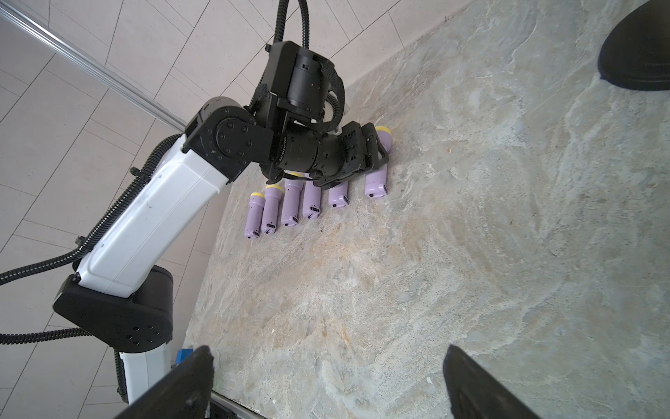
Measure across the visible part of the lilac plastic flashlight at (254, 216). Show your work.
True span ≈ 11.8 cm
Endpoints: (251, 238), (258, 193)
Apparent span = √((258 − 251)² + (238 − 193)²) = 46 px
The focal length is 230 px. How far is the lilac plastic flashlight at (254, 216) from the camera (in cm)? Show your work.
Depth = focal length × true span ÷ apparent span = 230 × 11.8 ÷ 46 = 59.0 cm
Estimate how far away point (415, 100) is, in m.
0.45
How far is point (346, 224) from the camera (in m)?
0.45
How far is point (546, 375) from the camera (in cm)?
22.0
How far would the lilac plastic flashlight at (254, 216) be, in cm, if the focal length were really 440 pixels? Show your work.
Depth = focal length × true span ÷ apparent span = 440 × 11.8 ÷ 46 = 112.9 cm
